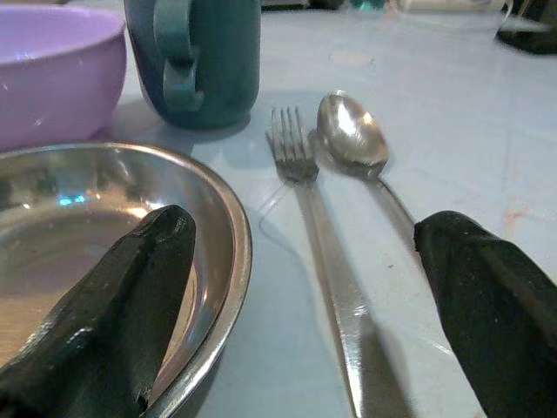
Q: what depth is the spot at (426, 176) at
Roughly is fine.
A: Roughly 21 cm.
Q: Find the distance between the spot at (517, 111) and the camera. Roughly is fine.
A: Roughly 29 cm.
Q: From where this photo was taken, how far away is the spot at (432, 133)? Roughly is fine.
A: Roughly 25 cm.
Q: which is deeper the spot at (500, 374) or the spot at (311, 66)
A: The spot at (311, 66).
